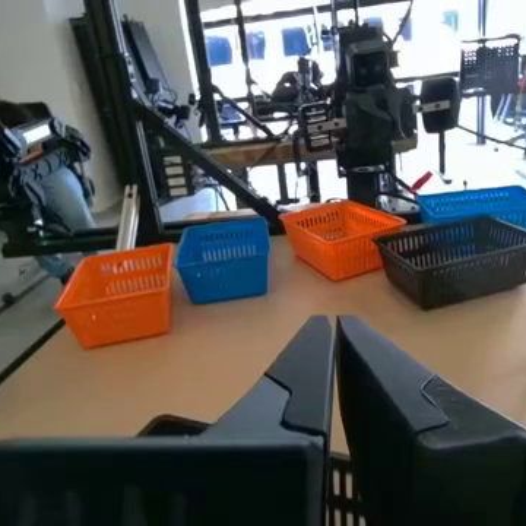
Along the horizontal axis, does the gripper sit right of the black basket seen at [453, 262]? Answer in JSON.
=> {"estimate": false}
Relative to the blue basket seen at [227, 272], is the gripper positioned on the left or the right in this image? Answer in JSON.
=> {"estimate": "right"}
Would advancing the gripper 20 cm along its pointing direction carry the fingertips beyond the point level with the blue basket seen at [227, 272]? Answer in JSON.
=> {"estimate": false}
